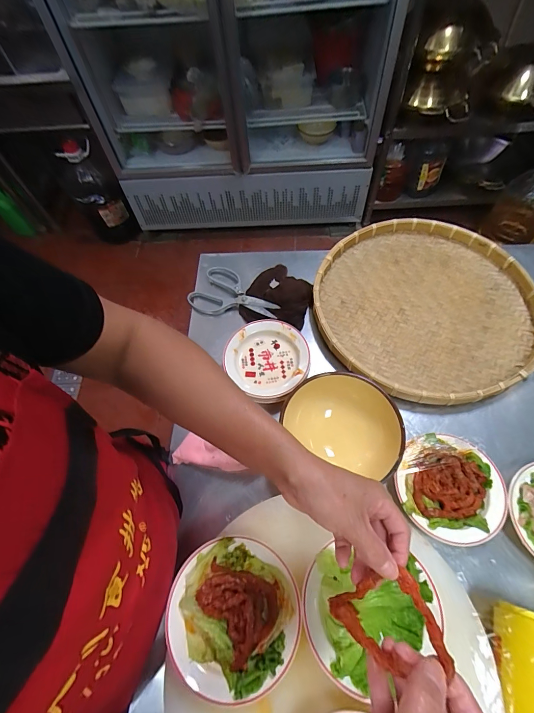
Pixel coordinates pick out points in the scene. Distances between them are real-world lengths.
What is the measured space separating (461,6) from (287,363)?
116.1 centimetres

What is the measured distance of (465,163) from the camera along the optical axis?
1.461 metres

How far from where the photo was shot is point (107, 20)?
0.608 metres

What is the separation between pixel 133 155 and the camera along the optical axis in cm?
113.9

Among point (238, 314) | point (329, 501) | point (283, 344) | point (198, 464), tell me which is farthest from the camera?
point (238, 314)

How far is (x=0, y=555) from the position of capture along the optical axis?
0.171 meters

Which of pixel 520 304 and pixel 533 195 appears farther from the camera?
pixel 533 195

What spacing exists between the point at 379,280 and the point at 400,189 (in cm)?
106.1

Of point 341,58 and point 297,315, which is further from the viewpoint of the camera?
point 341,58

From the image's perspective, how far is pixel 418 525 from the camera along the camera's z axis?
1.553 ft

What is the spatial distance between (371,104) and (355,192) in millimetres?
336

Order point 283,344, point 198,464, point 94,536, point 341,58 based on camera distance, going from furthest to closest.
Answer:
point 341,58, point 283,344, point 198,464, point 94,536

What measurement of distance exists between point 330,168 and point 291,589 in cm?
146.5

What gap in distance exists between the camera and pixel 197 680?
35.5 cm

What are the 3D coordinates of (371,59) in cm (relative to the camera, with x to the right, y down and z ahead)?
(36.5, -103.9, 115.8)

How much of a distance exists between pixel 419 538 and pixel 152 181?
1.371 meters

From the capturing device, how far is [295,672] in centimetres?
38.1

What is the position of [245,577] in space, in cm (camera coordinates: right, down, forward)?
(-2.6, 26.8, 40.0)

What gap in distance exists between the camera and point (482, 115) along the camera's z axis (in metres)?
1.244

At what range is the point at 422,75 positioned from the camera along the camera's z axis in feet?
3.716

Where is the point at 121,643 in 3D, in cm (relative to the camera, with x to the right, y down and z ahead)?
(-13.3, 26.1, 30.0)

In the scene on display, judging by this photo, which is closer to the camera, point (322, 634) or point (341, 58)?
point (322, 634)

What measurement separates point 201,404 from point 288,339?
12.56 inches
